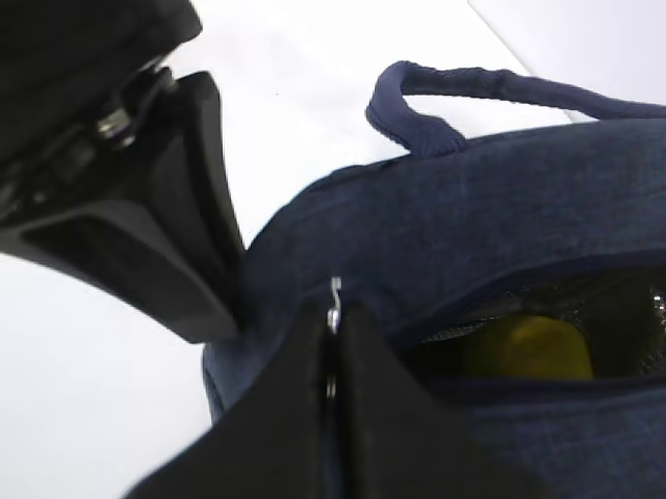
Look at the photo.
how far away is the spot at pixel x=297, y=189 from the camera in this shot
The camera is 39.7cm from the spot at pixel x=297, y=189.
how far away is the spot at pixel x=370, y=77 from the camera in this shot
The camera is 48.8cm from the spot at pixel x=370, y=77.
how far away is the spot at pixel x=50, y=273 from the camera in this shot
The camera is 32.8cm from the spot at pixel x=50, y=273.
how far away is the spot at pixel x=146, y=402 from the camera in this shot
The camera is 29.0cm from the spot at pixel x=146, y=402.
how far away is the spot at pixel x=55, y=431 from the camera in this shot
The camera is 27.6cm from the spot at pixel x=55, y=431.
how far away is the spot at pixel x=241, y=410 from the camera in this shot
The camera is 7.6cm from the spot at pixel x=241, y=410.
